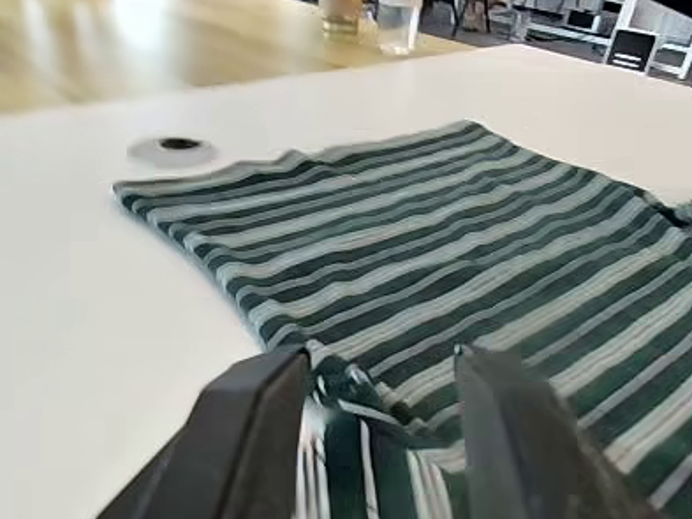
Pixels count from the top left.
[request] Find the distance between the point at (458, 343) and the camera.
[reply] 0.244 meters
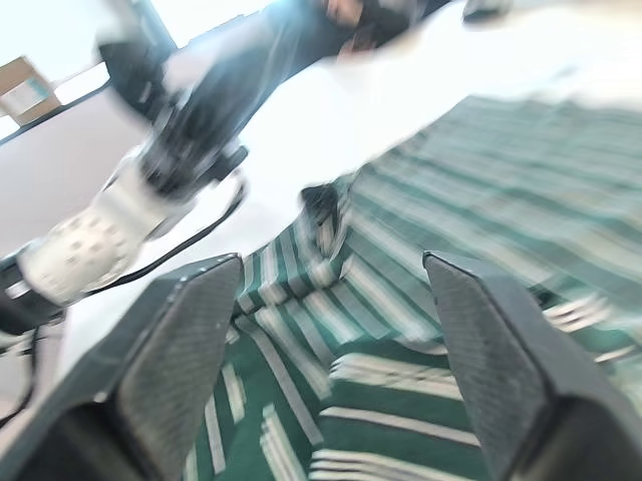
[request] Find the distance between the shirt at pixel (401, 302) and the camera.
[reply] 0.204 meters
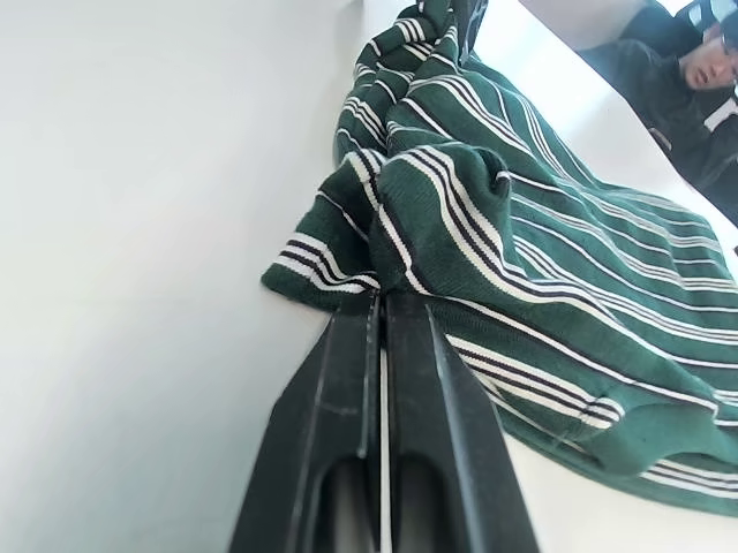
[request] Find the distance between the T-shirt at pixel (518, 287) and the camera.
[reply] 0.105 meters
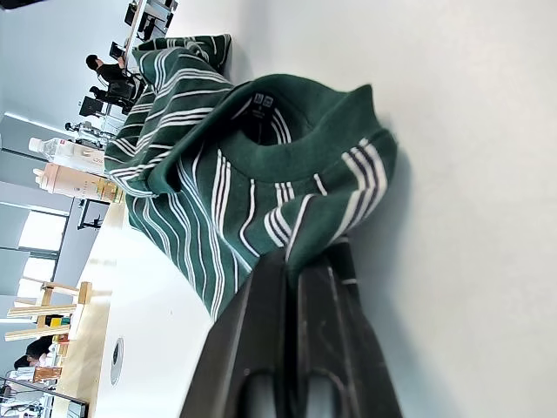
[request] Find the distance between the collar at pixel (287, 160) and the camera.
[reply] 0.112 meters
